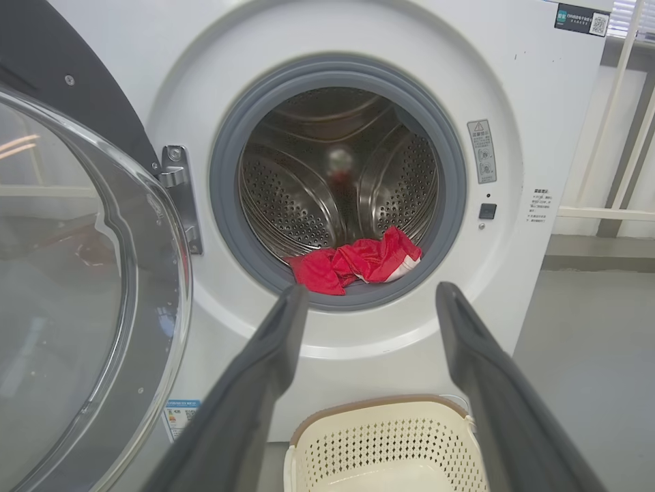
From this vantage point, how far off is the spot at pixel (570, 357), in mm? I'd say 783 millimeters.
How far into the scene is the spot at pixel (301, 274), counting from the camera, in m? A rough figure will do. The camera is 0.51 meters from the spot at pixel (301, 274).
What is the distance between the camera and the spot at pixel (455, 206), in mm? I'd say 419 millimeters.
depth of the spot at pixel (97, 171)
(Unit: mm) Around 275 millimeters.
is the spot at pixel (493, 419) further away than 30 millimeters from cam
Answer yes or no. yes
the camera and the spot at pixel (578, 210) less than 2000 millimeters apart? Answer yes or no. yes
